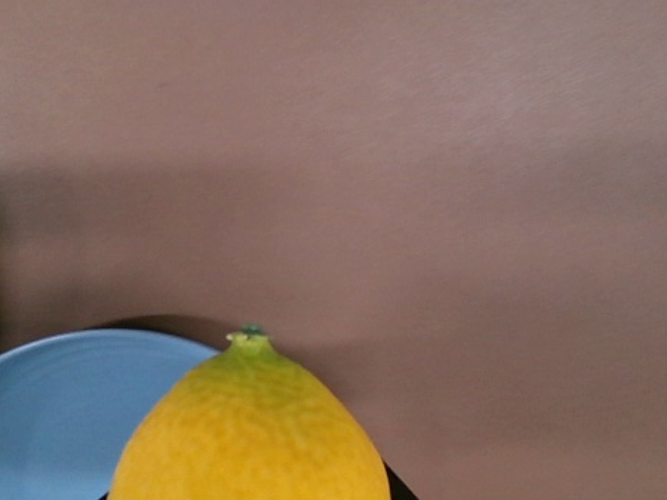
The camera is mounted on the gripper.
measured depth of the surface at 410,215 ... 24.5 cm.
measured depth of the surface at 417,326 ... 25.5 cm.
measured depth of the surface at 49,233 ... 23.1 cm.
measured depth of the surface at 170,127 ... 22.8 cm.
